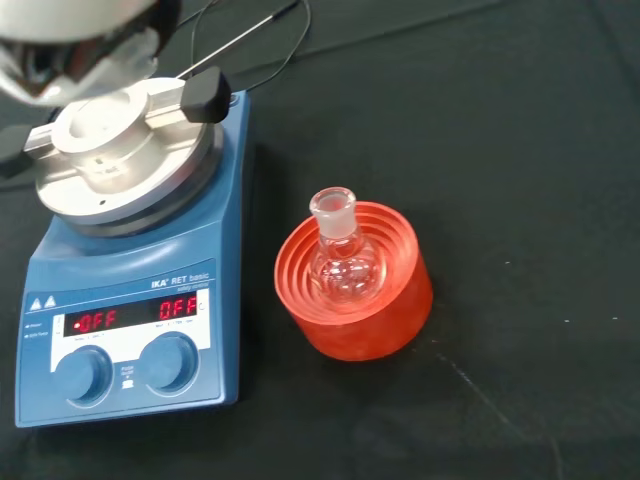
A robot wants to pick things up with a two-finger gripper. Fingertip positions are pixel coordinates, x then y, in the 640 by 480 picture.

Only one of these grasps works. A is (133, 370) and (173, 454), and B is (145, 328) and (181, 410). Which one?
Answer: B

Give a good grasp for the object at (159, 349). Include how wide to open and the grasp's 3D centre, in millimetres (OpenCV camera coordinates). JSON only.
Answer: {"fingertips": [[151, 406], [183, 322]], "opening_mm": 54, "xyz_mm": [-98, 78, 388]}

